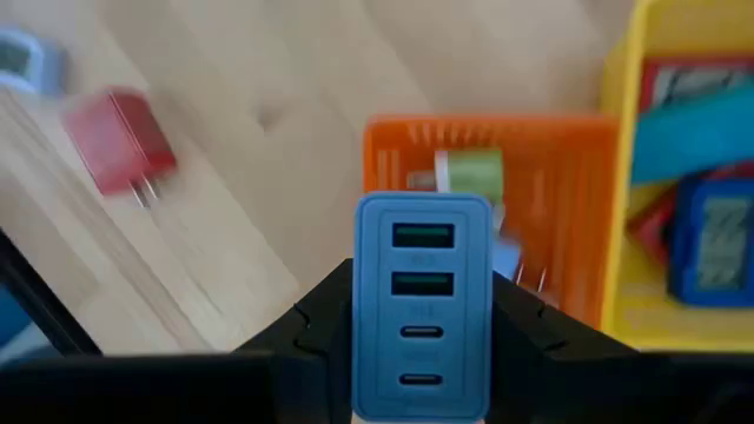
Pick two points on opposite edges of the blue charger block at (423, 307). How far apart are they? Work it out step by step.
Real size ≈ 2.8 cm
Endpoints: (352, 307), (491, 307)
Size in the image = 491 - 352 = 139 px
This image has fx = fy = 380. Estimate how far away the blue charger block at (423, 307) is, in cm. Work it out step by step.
Distance from the camera = focal length * real size / size in the image = 380 * 2.8 / 139 = 7.7 cm
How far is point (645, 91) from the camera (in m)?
0.190
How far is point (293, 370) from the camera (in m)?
0.045
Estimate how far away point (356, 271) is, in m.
0.078
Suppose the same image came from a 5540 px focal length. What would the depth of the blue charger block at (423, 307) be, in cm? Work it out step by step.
Distance from the camera = focal length * real size / size in the image = 5540 * 2.8 / 139 = 111.6 cm
